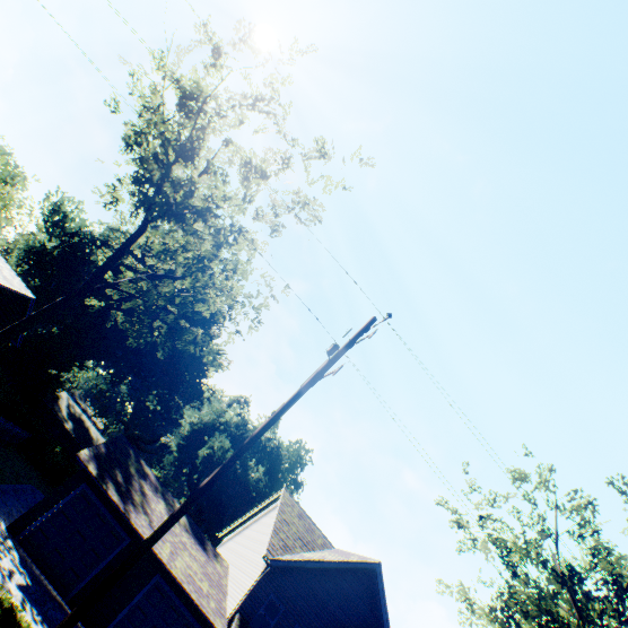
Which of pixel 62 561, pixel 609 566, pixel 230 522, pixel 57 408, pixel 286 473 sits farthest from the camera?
pixel 286 473

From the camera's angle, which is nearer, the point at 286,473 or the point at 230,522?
the point at 230,522

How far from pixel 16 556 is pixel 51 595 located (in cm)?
216

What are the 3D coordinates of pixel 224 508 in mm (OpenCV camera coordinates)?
(-11910, 25834, 48800)

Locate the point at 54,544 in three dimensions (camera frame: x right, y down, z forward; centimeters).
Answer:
(-1142, 1016, 1628)

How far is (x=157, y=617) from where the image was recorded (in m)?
16.9

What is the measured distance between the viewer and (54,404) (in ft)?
143

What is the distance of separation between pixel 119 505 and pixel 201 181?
15538mm

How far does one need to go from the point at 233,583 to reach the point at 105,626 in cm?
656

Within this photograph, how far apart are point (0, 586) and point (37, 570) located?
486 centimetres

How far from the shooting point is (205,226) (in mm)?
18660

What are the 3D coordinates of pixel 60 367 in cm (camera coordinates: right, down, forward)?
(-2840, 597, 4086)

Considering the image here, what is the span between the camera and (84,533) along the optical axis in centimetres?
1684

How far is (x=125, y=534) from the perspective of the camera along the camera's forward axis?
1743cm

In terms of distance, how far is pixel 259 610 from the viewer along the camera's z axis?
18.6 meters

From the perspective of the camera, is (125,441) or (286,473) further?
(286,473)

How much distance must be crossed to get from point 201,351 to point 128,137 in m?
37.0

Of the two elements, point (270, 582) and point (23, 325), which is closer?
point (23, 325)

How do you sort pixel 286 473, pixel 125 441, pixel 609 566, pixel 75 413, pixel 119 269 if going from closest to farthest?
pixel 609 566 → pixel 125 441 → pixel 119 269 → pixel 75 413 → pixel 286 473

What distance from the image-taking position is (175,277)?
20005mm

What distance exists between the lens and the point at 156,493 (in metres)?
21.2

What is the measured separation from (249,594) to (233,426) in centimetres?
3773

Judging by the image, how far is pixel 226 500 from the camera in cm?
4839
